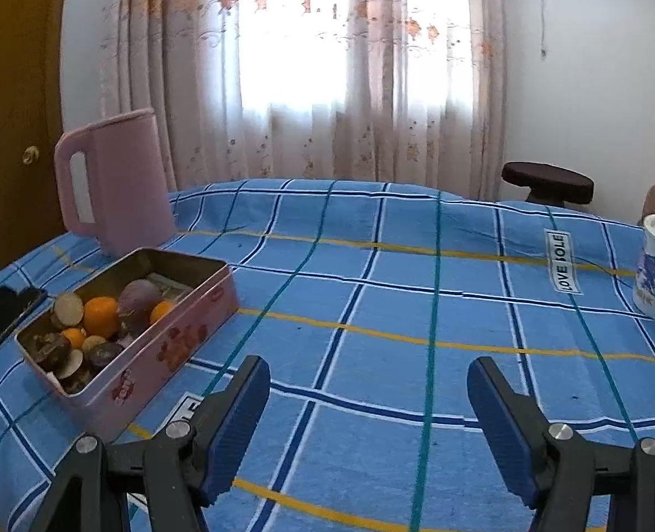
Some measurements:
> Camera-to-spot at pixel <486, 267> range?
~35.7 centimetres
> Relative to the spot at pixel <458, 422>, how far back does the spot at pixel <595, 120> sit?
~140.9 centimetres
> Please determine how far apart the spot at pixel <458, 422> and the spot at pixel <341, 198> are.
~34.2 centimetres
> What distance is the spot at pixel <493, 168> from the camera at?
~215.9 centimetres
